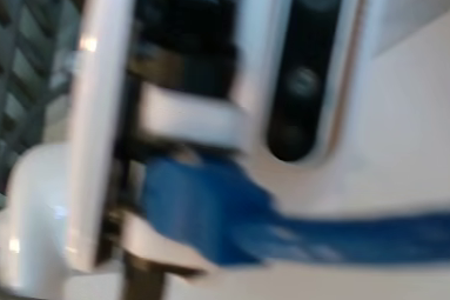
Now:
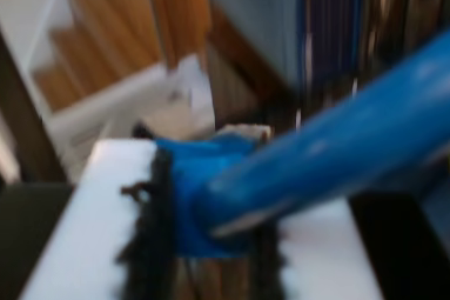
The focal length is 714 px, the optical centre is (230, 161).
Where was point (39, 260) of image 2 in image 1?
moved
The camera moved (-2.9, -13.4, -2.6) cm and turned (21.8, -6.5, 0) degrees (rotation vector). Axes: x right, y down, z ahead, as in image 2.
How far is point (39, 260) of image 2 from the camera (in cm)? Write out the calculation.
In image 1: it moved, so can't triangulate
Depth by eye ≈ 8.0 cm
